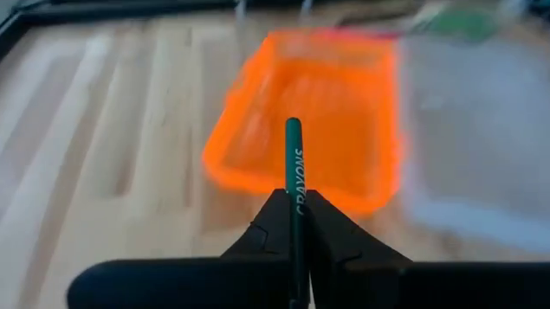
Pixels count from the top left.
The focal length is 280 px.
Question: Can you see the dark green pencil? Reply YES or NO.
Answer: YES

